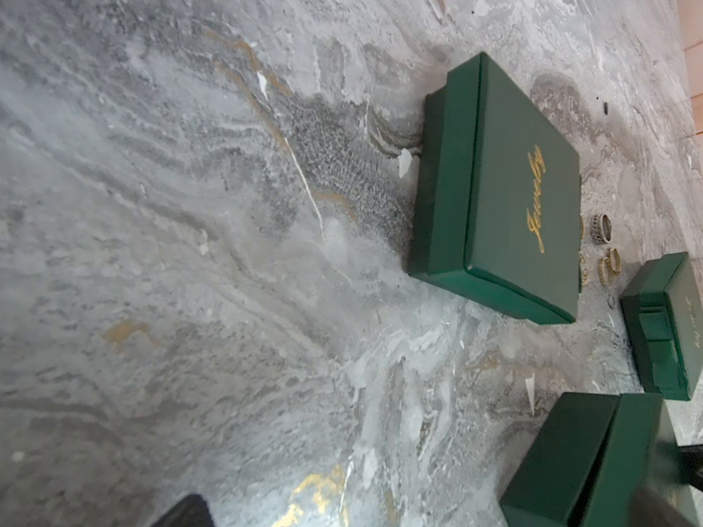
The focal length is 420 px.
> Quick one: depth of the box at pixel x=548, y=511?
164 millimeters.
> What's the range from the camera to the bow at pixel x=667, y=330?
264 millimeters.
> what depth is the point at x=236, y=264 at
128 millimeters.
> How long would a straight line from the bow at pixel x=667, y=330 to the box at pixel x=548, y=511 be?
181 millimeters.
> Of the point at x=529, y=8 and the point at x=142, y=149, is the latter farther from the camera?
No.
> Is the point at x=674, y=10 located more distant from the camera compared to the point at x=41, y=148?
Yes.
